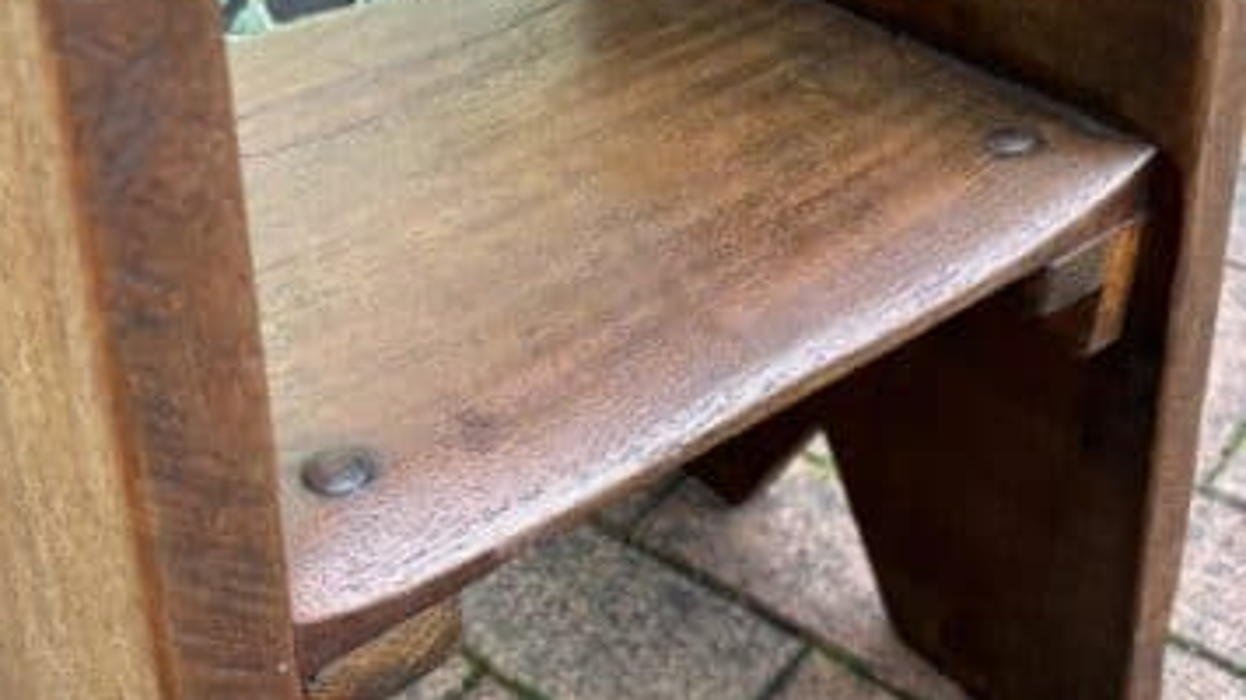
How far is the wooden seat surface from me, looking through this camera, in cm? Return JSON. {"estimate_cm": 81.8}
